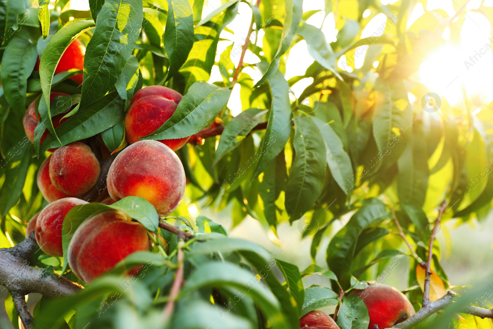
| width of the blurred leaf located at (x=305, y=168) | 37 mm |
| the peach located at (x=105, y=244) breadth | 65 mm |
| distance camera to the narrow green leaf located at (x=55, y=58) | 408 mm |
